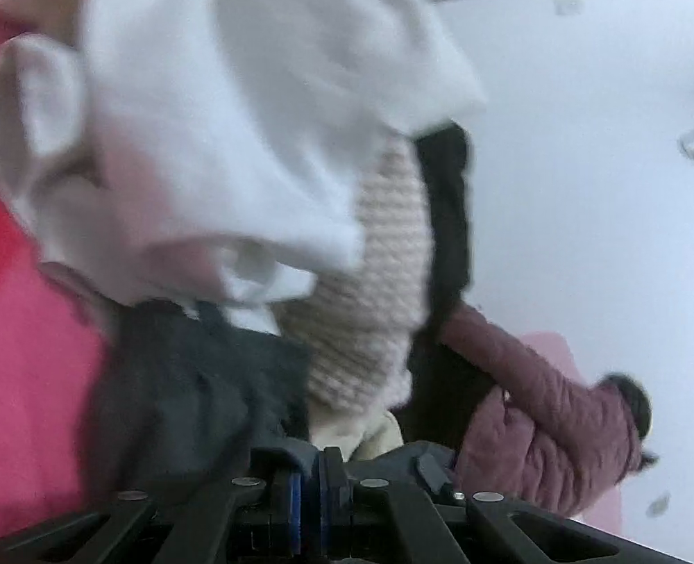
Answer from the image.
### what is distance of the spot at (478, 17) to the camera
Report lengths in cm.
The spot at (478, 17) sits about 153.9 cm away.

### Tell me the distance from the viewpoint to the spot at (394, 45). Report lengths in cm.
Its depth is about 26.4 cm.

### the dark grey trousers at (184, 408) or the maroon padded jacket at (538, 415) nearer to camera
The dark grey trousers is closer to the camera.

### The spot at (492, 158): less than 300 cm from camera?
yes

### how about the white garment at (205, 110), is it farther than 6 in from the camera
yes

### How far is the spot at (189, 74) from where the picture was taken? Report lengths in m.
I'd say 0.211 m.

